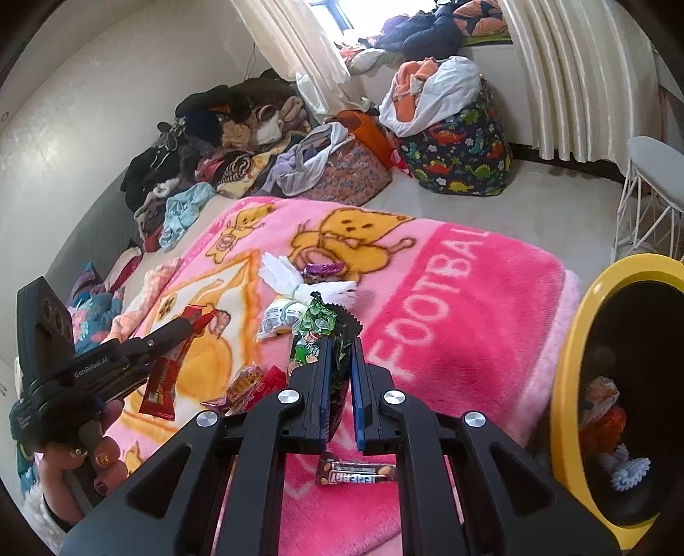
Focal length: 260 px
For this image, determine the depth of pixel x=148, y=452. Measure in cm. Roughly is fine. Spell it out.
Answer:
Twenty-seven centimetres
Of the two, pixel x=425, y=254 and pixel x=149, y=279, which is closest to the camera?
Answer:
Pixel x=425, y=254
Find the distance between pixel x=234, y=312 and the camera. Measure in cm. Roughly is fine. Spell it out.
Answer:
Thirty-nine centimetres
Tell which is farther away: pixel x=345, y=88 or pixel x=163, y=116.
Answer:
Pixel x=163, y=116
